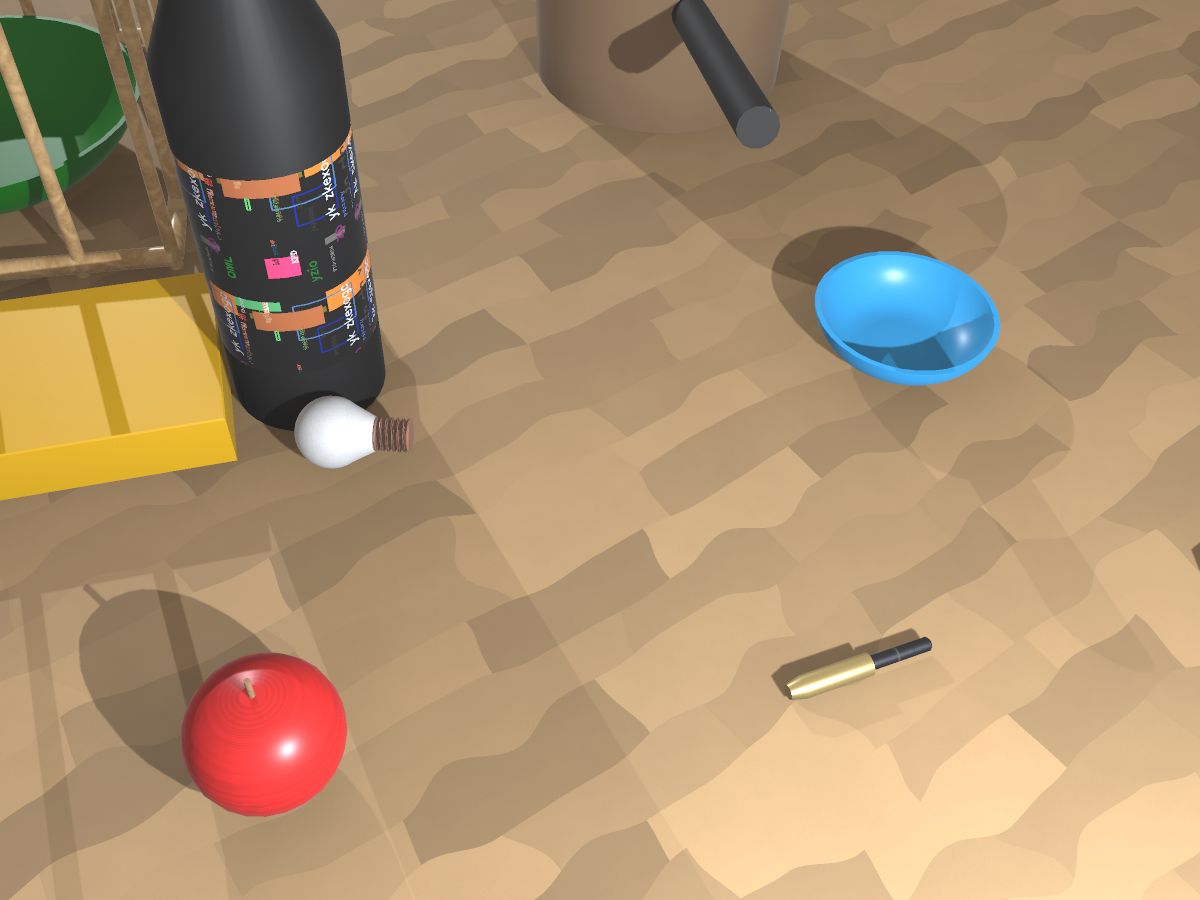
### Is the separation between the plug at (851, 670) and the camera under 80 centimeters? (yes/no)
yes

### ok so the bulb at (347, 432) and the bowl at (906, 317), which one is further away from the camera in this shot
the bowl

### Taking depth into account, what's the distance between the plug at (851, 670) and the bulb at (347, 432)?
25.1 centimeters

### Depth estimate for point (84, 414), please.
56.4 centimeters

### Give me the range from the camera to point (866, 468).
59.8 centimeters

### Can you see whether point (485, 781) or point (123, 299) is farther from the camera?
point (123, 299)

### Estimate the camera's range to point (341, 335).
56.8 centimeters

